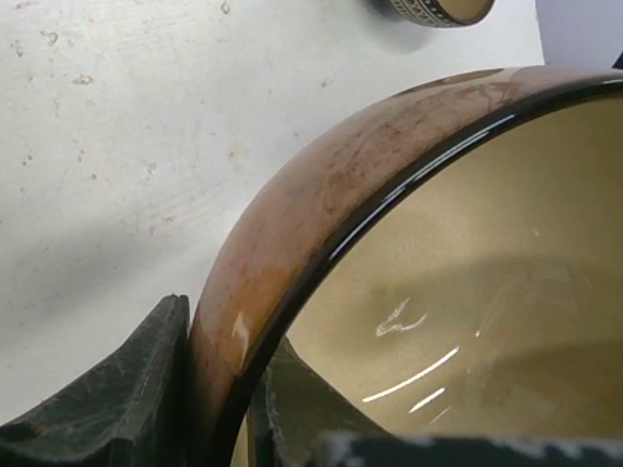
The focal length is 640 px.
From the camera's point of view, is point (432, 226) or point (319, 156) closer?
point (319, 156)

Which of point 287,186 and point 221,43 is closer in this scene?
point 287,186

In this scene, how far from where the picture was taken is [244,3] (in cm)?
36.9

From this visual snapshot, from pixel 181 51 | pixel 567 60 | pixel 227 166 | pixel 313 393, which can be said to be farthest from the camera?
pixel 567 60

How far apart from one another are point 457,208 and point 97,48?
0.211 m

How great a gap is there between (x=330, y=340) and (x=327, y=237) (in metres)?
0.081

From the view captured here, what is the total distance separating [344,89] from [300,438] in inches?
15.12

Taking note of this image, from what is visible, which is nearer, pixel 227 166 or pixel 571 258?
pixel 571 258

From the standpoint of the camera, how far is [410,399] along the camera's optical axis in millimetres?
180

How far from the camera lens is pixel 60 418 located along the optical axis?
0.076 m

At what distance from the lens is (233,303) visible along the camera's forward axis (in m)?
0.099

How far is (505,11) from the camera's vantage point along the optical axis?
0.606m

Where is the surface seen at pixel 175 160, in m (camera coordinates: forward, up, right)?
(0.333, 0.038, -0.072)

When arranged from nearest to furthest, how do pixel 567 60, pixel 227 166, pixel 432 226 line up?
1. pixel 432 226
2. pixel 227 166
3. pixel 567 60

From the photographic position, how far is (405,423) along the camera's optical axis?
7.06 inches

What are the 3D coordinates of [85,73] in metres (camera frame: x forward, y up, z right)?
(0.295, 0.076, -0.107)

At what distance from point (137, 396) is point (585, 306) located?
126 mm

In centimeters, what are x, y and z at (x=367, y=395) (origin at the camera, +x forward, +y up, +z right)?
(17.6, -4.4, 1.5)

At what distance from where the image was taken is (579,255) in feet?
0.544

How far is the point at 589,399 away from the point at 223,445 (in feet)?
0.384

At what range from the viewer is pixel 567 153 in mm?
146

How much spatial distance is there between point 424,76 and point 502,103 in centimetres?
43.0

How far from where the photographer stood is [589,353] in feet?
0.567
